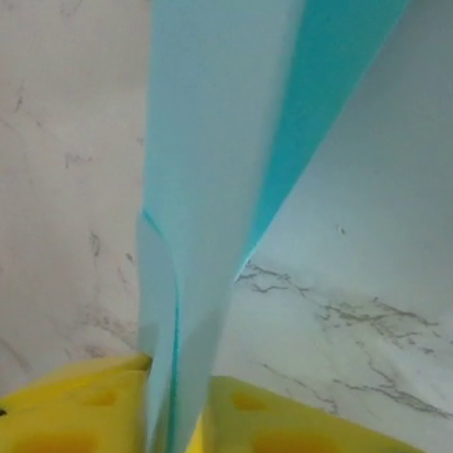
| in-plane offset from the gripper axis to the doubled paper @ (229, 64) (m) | 0.01 right, 0.05 up |
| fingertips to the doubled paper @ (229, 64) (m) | 0.07 |
